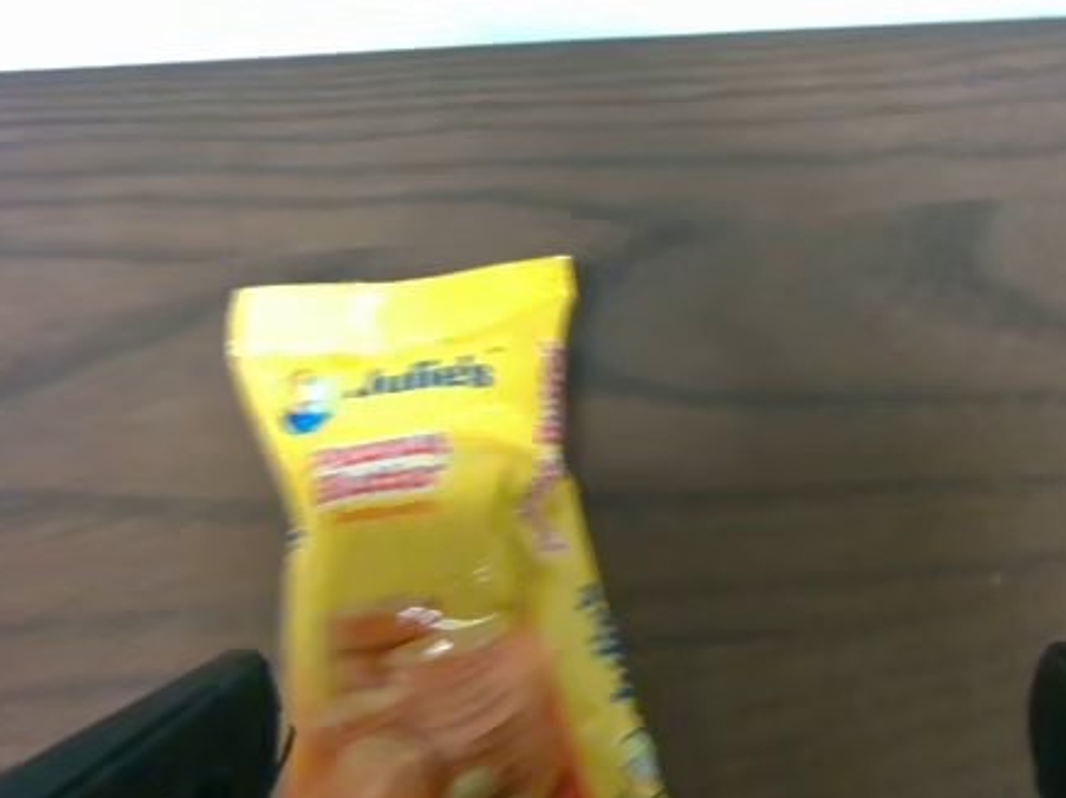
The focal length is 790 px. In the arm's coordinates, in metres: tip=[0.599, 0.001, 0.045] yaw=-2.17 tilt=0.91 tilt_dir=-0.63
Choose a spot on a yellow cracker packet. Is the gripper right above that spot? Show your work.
Yellow cracker packet: pixel (472, 755)
Spot straight below the gripper: (632, 737)
Gap right in the picture ≈ -0.024 m
Gap up in the picture ≈ -0.003 m
Picture right, in the arm's axes = (cos(yaw), sin(yaw)) = (cos(-2.17), sin(-2.17)) = (-0.564, -0.826)
Picture up, in the arm's axes = (-sin(yaw), cos(yaw)) = (0.826, -0.564)
Move = gap right * picture right + gap up * picture up = -0.024 * (-0.564, -0.826) + (-0.003) * (0.826, -0.564) = (0.011, 0.022) m
Target = tip + move = (0.599, 0.001) + (0.011, 0.022) = (0.610, 0.023) m
Distance to move = sqrt(0.011^2 + 0.022^2) = 0.025 m
Lined up (within 0.02 m)? 0.025 >= 0.02, so no
